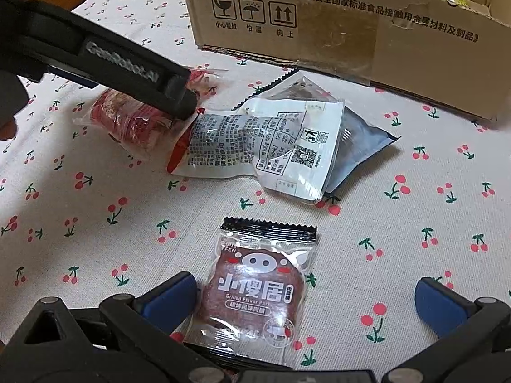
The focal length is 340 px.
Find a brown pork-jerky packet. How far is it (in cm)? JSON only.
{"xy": [249, 313], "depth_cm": 14.5}
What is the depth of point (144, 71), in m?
0.12
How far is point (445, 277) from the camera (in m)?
0.15
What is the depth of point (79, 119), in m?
0.21
